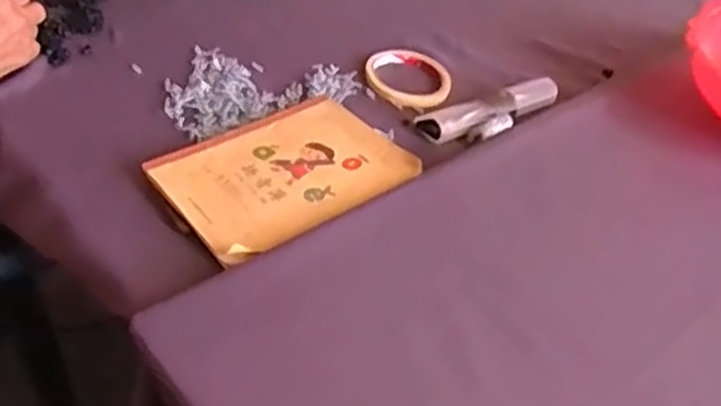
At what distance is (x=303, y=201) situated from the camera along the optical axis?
0.625 meters

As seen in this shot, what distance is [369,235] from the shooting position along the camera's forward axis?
1.919 feet

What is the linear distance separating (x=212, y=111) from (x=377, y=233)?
237 millimetres

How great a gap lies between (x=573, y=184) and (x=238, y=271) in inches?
12.45

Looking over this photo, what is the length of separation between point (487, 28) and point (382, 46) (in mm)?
182

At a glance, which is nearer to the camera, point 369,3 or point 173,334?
point 173,334

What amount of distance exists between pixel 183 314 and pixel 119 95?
30.6 centimetres

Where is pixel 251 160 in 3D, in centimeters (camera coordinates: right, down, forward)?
(-10.0, -3.8, 64.9)

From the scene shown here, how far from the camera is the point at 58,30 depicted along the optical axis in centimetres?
79.3

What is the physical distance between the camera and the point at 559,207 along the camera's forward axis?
0.641 meters

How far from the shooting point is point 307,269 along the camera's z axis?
0.549m

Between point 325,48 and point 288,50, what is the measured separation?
0.043 metres

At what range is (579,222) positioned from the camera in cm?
63.2

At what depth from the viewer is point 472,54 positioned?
2.905 feet

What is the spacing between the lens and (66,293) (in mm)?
804

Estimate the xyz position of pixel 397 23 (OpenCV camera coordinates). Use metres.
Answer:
(0.042, -0.218, 0.897)

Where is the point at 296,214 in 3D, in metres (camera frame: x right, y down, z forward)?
(-0.056, 0.011, 0.614)

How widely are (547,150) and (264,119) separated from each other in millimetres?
272

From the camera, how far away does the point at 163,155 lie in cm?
63.5
